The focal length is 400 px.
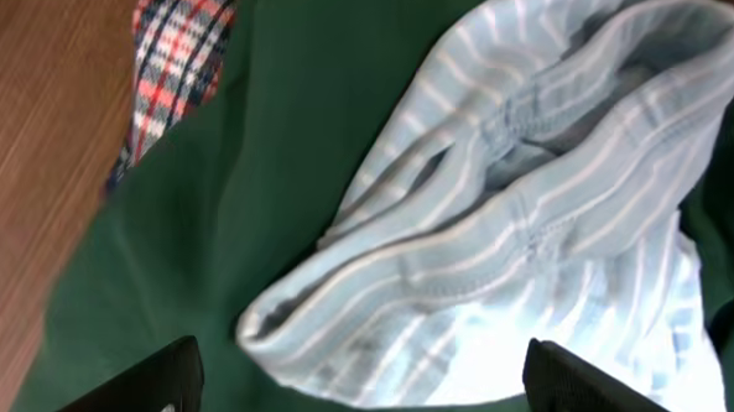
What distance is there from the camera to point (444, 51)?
0.403ft

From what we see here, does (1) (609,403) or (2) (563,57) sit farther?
(2) (563,57)

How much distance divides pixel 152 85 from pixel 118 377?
4.56 inches

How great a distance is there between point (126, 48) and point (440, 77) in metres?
0.21

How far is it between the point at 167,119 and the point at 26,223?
0.552 ft

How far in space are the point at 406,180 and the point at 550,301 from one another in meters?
0.07

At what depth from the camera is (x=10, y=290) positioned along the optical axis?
0.24 meters

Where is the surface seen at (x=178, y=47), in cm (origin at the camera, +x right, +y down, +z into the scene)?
(-6.9, -5.8, 14.9)

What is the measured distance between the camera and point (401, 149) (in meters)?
0.13

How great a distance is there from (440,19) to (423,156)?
0.148ft

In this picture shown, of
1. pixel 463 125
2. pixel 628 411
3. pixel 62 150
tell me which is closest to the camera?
pixel 628 411

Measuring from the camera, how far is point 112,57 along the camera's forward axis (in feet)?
0.79

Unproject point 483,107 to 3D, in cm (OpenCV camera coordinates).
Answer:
(3.6, -3.1, 12.5)

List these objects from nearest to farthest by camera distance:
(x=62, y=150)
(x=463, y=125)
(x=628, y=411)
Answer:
1. (x=628, y=411)
2. (x=463, y=125)
3. (x=62, y=150)

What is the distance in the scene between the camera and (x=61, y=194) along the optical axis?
0.796ft

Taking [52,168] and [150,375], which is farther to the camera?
[52,168]

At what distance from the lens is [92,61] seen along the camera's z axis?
0.24 meters

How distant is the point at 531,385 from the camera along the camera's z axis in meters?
0.09

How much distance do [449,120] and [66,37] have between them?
0.829ft

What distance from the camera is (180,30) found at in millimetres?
149

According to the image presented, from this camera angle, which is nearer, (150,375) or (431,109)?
(150,375)

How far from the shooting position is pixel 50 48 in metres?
0.25

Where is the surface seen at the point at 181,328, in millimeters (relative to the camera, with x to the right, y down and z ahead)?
(-63, 42, 137)
